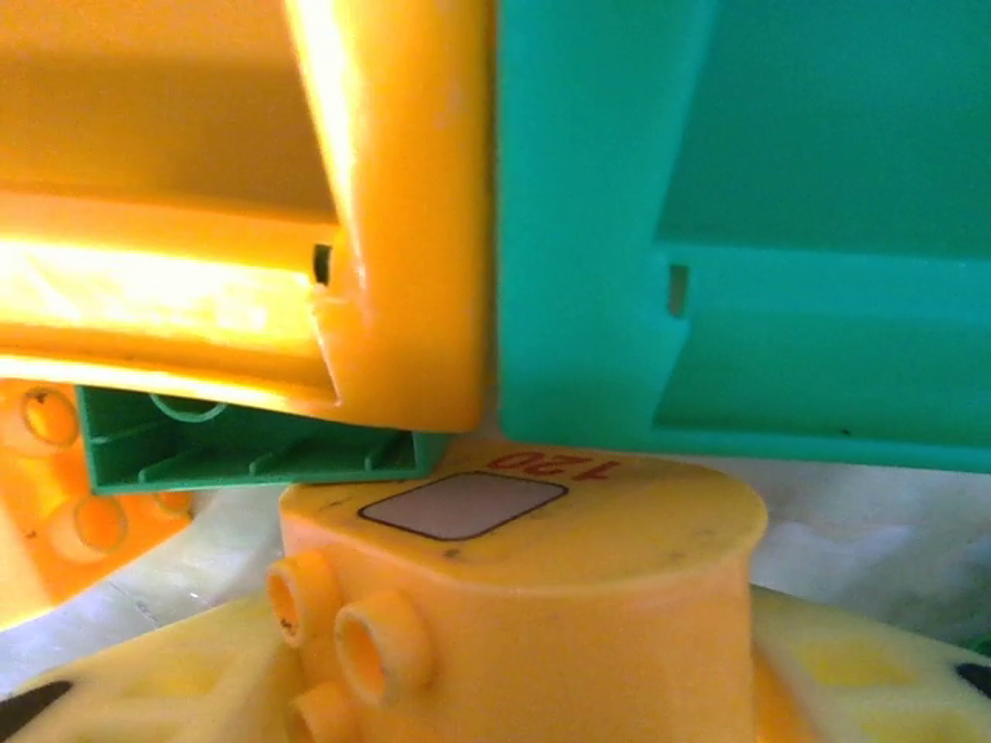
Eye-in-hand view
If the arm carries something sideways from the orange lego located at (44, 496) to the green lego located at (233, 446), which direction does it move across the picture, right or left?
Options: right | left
right
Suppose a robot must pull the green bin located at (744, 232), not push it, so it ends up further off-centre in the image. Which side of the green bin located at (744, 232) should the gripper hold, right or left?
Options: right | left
right
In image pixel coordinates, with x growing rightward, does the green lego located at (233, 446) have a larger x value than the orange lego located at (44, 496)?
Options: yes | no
yes
